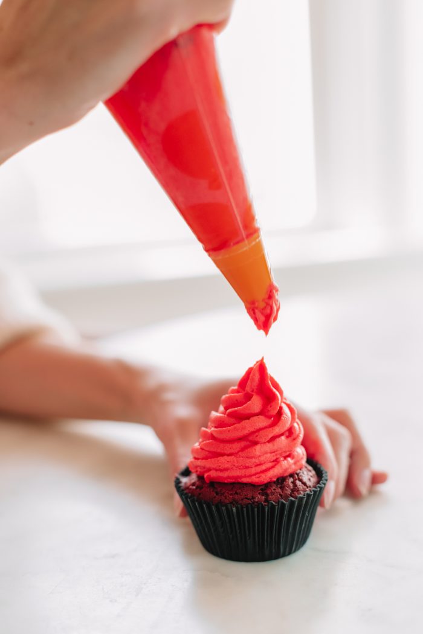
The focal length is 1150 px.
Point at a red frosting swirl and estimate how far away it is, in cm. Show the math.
Pixel: (251, 433)
Edge pixels: (219, 480), (281, 389)
Size in pixels = √((281 - 219)² + (480 - 389)²) = 110 px
Physical size ≈ 5.4 cm
Distance from the camera = focal length · physical size / size in pixels = 1150 · 5.4 / 110 = 56.5 cm
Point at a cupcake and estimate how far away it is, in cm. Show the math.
Pixel: (251, 474)
Edge pixels: (249, 560), (258, 360)
Size in pixels = √((258 - 249)² + (560 - 360)²) = 200 px
Physical size ≈ 9.7 cm
Distance from the camera = focal length · physical size / size in pixels = 1150 · 9.7 / 200 = 55.8 cm
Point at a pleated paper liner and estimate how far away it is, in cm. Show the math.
Pixel: (254, 523)
Edge pixels: (194, 528), (313, 520)
Size in pixels = √((313 - 194)² + (528 - 520)²) = 119 px
Physical size ≈ 5.6 cm
Distance from the camera = focal length · physical size / size in pixels = 1150 · 5.6 / 119 = 54.1 cm
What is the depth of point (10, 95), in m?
0.418
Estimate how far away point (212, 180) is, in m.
0.453
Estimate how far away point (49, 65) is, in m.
0.412
